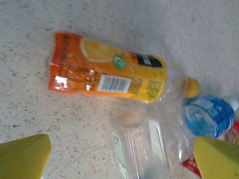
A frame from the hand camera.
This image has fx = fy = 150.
fingers-to-orange bottle at column 108, row 78 vertical offset, tool frame (mm; positive means up): 18
the orange bottle at column 108, row 78 left or right of hand: left
side offset from the gripper to the blue bottle at column 209, row 115 (mm; use signs: + is left): -127
axial distance tip to the orange bottle at column 108, row 78 (mm): 63
